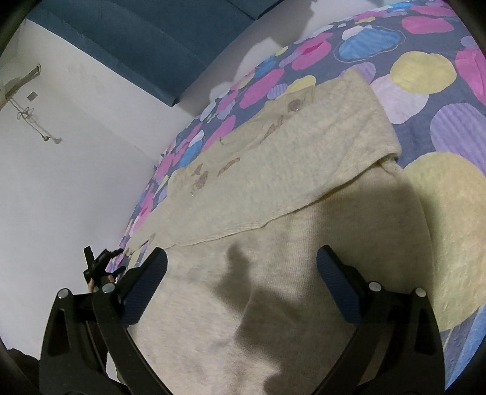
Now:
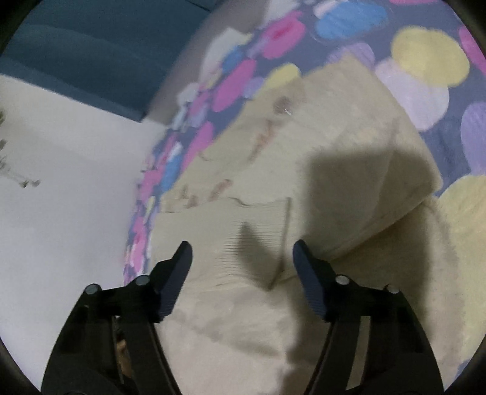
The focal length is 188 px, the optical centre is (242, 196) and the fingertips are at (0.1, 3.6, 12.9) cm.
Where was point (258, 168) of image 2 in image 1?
[263, 147]
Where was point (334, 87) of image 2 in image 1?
[335, 92]
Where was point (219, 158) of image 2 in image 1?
[234, 142]
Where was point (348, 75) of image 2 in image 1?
[348, 84]
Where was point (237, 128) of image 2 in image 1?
[255, 120]
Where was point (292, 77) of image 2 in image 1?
[308, 85]
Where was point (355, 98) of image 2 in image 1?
[347, 100]
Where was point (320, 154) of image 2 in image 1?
[312, 137]
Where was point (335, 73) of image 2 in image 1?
[339, 83]
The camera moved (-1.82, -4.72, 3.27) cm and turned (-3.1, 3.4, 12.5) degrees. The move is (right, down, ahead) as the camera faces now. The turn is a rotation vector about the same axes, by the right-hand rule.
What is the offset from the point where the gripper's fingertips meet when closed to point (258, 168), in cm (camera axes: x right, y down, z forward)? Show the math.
Match in image 1: (263, 147)
Lens distortion: small
With the camera's turn undone = (263, 147) rotated by (3.1, -3.4, -12.5) degrees = (240, 134)
Parallax in y = 134 - 168 = -34 px
Pixels from centre = 134 - 196 = -62 px
Depth = (focal length * move down - pixels from centre * move ahead) / parallax = (188 * (-4.72) - (-62) * 3.27) / (-34) = (-887.36 - (-202.74)) / (-34) = -684.62 / (-34) = 20.1 cm
Right of the camera = (x - centre x) * depth / focal length = (258 - 242) * 20.1 / 188 = 1.7 cm
Down from the camera = (y - centre y) * depth / focal length = (168 - 196) * 20.1 / 188 = -3.0 cm
From the fingertips = (right, down, depth) - fingertips = (1.7, -3.0, 20.1) - (0.1, 3.6, 12.9) = (1.6, -6.6, 7.2) cm
Is that point where the fingertips would close? no
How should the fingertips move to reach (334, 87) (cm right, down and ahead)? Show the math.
Match in image 1: (335, 92)
Lens distortion: too large to triangulate
Estimated depth ≈ 14.0 cm
Right of the camera ≈ 8.8 cm
Down from the camera ≈ -10.4 cm
From the fingertips = (right, down, depth) - fingertips = (8.8, -10.4, 14.0) - (0.1, 3.6, 12.9) = (8.7, -14.0, 1.1) cm
Is that point where the fingertips would close? no
